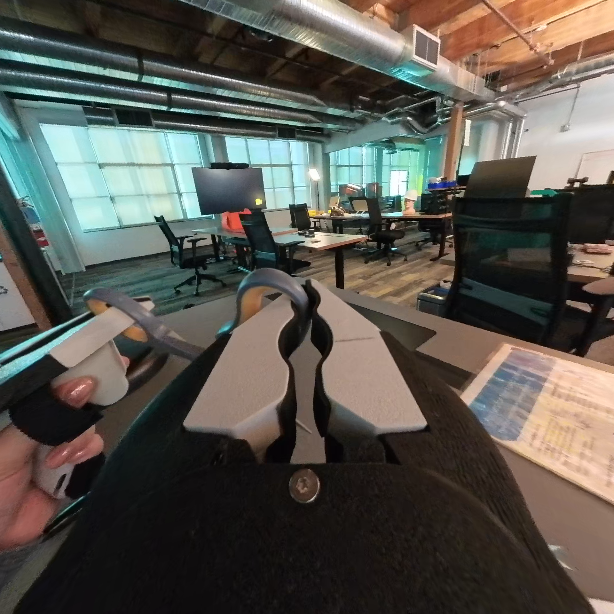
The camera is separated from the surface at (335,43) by 2.81 m.
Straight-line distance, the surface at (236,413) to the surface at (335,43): 4.01 m.
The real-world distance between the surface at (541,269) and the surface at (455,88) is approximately 5.32 m.
